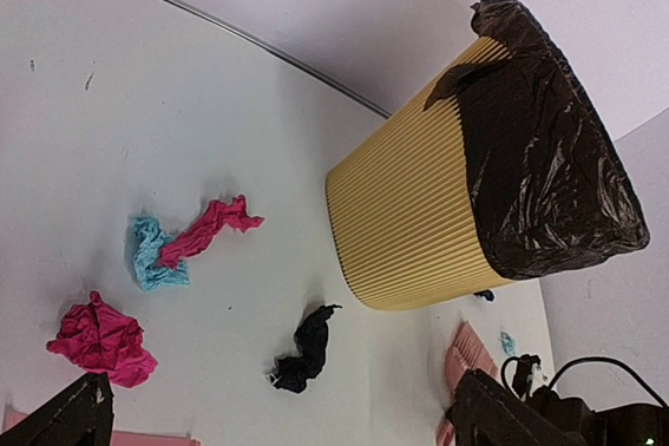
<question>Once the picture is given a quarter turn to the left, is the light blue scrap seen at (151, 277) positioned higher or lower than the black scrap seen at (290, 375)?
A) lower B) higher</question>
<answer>A</answer>
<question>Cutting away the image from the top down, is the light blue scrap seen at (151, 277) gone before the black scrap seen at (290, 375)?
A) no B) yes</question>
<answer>B</answer>
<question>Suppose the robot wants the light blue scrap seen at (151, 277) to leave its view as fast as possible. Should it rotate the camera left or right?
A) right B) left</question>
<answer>A</answer>
